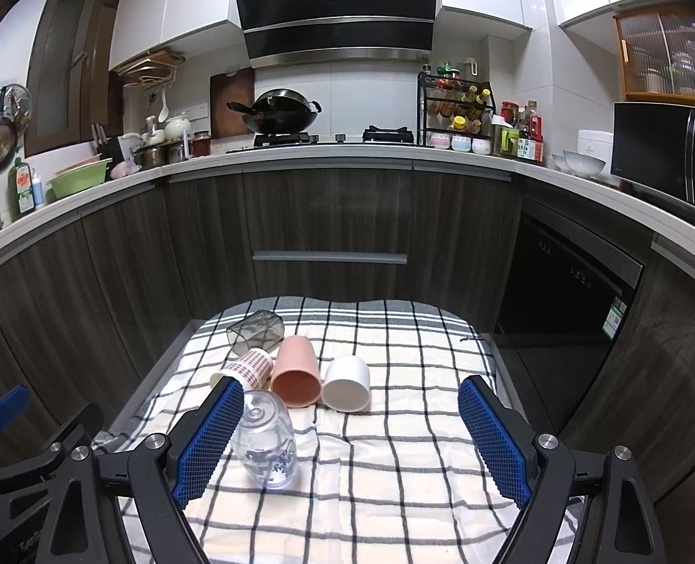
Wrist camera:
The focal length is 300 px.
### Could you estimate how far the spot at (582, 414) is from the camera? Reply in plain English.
The estimated depth of the spot at (582, 414) from the camera is 50.2 cm.

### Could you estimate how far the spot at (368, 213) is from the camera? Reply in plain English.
The estimated depth of the spot at (368, 213) from the camera is 103.0 cm.

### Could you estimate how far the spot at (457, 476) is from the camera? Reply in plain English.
The estimated depth of the spot at (457, 476) from the camera is 29.7 cm.

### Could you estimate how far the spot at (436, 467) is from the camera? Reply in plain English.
The estimated depth of the spot at (436, 467) from the camera is 31.5 cm.

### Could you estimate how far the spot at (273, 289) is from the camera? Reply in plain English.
The estimated depth of the spot at (273, 289) from the camera is 120.0 cm.

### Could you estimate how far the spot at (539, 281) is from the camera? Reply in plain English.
The estimated depth of the spot at (539, 281) from the camera is 79.9 cm.

